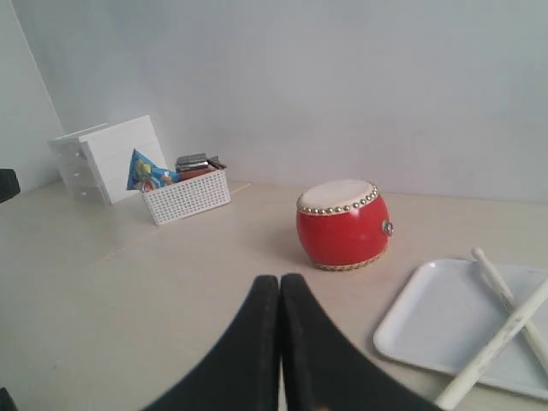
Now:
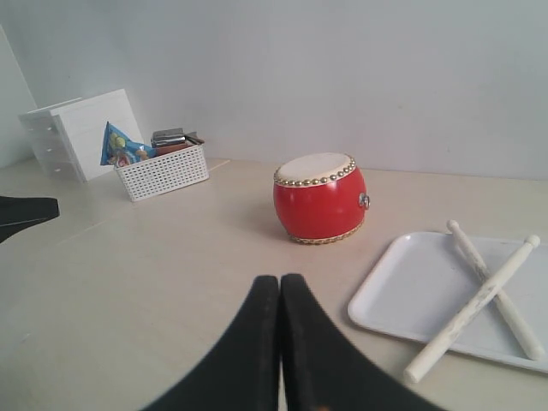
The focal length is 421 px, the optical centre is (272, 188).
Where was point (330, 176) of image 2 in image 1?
[353, 204]
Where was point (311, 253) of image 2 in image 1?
[334, 279]
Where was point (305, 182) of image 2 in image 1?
[328, 210]
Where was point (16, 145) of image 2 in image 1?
[44, 169]
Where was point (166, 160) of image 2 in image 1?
[189, 185]
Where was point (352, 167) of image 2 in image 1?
[374, 195]
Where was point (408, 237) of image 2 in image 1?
[433, 264]
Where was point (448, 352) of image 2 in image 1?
[476, 385]
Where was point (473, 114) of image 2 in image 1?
[495, 140]
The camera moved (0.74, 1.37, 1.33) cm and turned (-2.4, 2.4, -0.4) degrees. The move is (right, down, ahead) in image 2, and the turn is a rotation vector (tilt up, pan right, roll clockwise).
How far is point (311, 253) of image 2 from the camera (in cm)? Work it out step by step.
Same point in image 1: (334, 279)
Lens distortion: small
Without the rotation = (334, 279) rotated by (2.4, -2.4, 0.4) degrees = (315, 261)
Parallax in y = 261 - 253 = 8 px, too small to triangulate
Estimated depth ≈ 59.9 cm
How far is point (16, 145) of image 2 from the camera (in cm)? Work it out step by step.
Same point in image 1: (44, 169)
Lens distortion: small
Without the rotation = (44, 169) rotated by (2.4, -2.4, 0.4) degrees = (20, 149)
Parallax in x = 20 - 16 = 4 px, too small to triangulate
Estimated depth ≈ 200.2 cm
